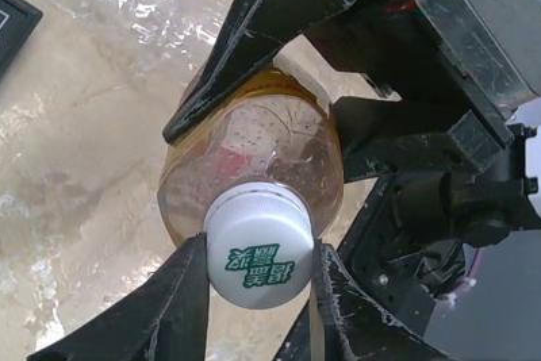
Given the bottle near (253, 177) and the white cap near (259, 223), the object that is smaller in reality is the white cap.
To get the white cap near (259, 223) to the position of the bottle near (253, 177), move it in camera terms 0.00m to the left, 0.01m up and 0.02m forward.
